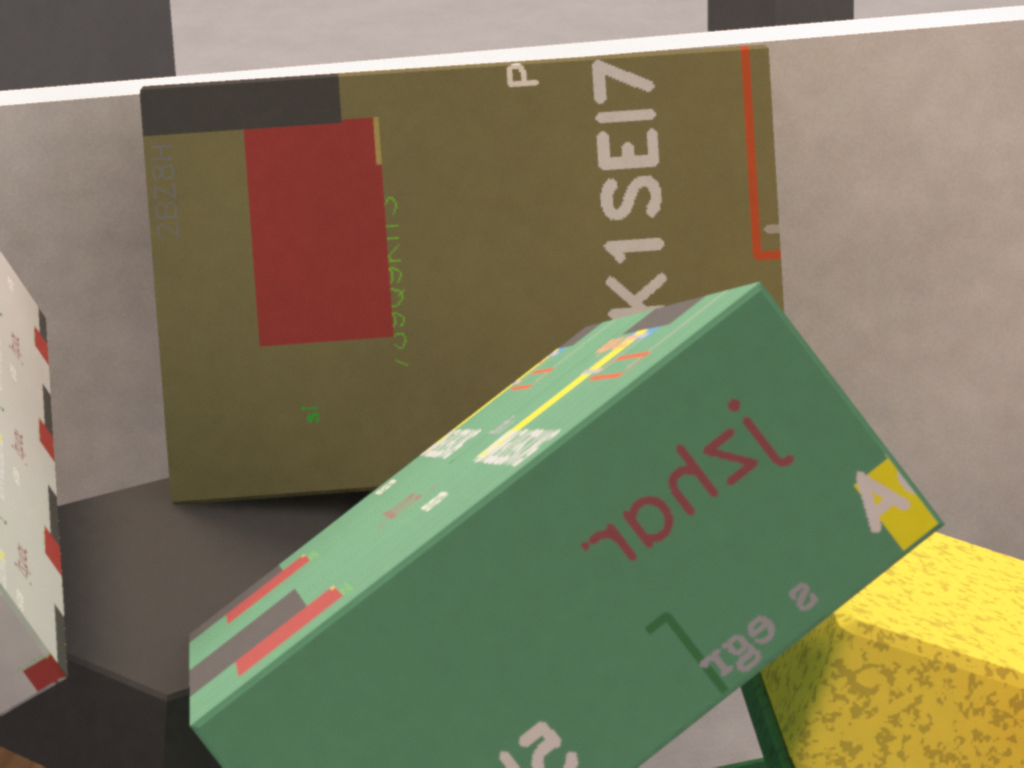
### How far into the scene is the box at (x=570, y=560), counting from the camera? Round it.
Close to 40 centimetres.

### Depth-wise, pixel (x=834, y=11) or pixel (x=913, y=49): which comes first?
Pixel (x=913, y=49), I think.

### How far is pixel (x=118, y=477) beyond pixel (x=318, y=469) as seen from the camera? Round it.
Just about 10 centimetres.

